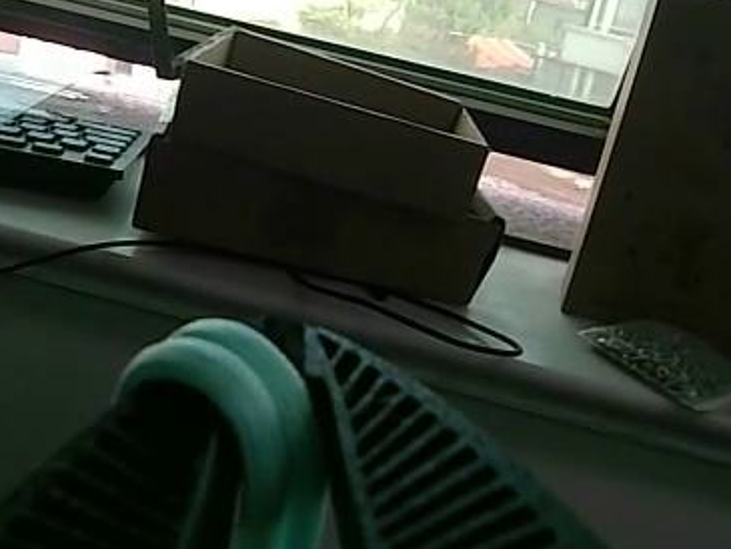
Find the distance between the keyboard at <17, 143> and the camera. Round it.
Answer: It's about 53 cm away.
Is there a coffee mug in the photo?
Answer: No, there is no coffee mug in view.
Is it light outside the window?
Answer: Yes, it is bright outside the window.
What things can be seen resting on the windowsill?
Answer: Keyboard, cardboard box, black cable, clear bag of small pieces
